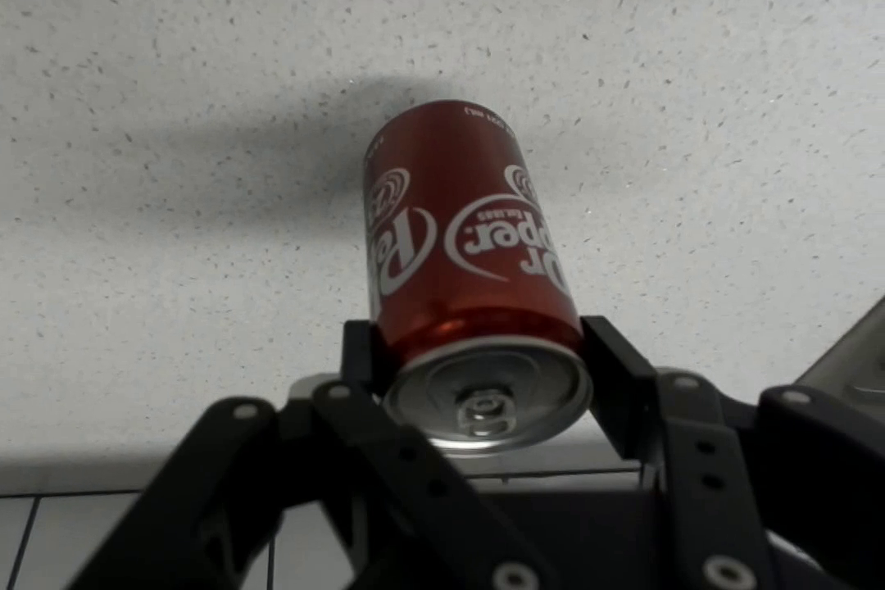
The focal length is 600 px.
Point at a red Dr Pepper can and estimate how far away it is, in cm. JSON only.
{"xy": [475, 316], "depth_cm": 14.1}
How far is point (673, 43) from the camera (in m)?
0.231
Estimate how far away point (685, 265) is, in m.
0.331
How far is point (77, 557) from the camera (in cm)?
48.5
